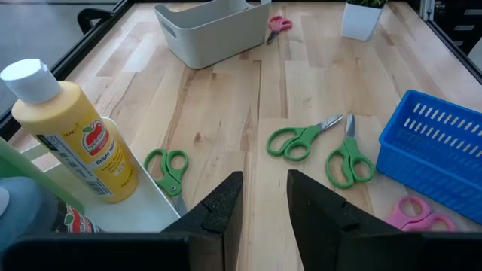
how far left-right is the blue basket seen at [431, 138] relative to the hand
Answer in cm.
Maybe 23.5 centimeters right.
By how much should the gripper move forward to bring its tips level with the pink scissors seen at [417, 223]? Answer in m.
Still 0.110 meters.
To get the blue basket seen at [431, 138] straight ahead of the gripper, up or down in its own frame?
To aim directly at the blue basket seen at [431, 138], the end effector must shift, in its own frame, down.
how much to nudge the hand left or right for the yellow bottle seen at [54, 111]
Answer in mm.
For the yellow bottle seen at [54, 111]: 150 millimeters left.
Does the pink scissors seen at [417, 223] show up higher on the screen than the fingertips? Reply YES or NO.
NO.
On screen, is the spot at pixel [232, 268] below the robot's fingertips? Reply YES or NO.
YES.
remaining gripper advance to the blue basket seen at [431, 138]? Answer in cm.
Around 20.1 centimeters forward.
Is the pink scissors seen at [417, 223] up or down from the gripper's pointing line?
In the end effector's frame, pointing straight at the pink scissors seen at [417, 223] requires the gripper to move down.
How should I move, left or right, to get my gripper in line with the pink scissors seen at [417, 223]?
Hmm, right.
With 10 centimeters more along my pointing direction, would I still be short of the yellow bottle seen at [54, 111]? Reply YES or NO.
NO
